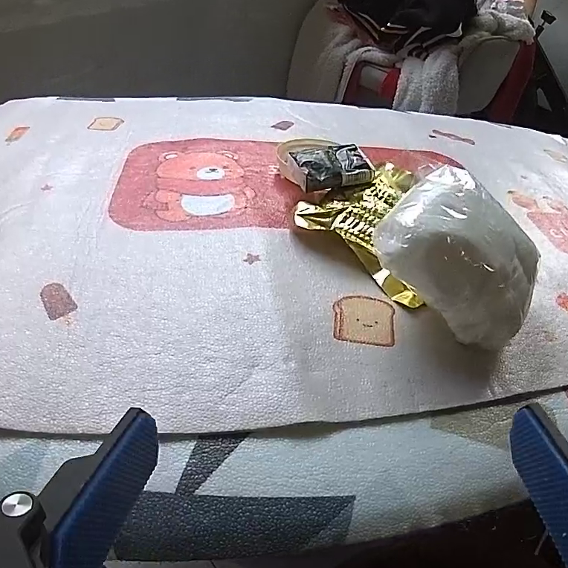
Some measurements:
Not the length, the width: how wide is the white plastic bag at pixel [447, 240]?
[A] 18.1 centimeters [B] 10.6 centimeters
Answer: B
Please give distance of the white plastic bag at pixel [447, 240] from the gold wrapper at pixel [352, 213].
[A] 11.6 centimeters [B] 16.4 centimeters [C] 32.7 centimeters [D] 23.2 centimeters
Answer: A
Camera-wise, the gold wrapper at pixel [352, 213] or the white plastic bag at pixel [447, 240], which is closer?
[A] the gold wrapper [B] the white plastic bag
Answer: B
